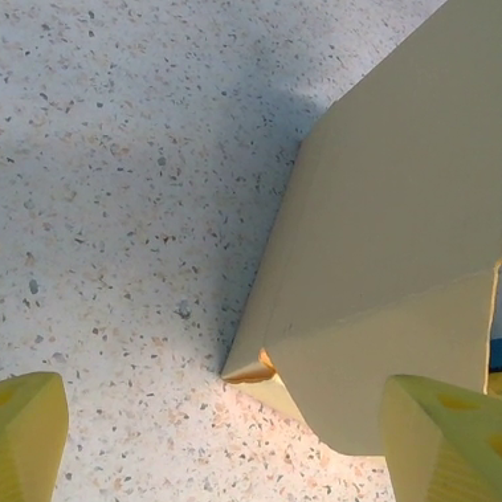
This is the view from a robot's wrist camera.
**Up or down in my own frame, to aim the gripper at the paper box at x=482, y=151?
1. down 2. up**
2

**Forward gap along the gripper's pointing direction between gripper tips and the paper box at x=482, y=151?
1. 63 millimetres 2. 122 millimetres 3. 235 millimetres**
1

